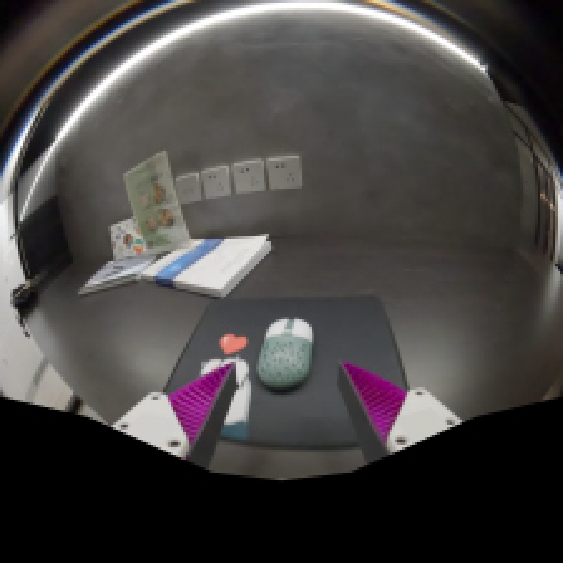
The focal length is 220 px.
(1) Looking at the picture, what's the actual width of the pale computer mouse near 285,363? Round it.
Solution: 0.06 m
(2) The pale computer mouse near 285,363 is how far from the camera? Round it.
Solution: 0.23 m
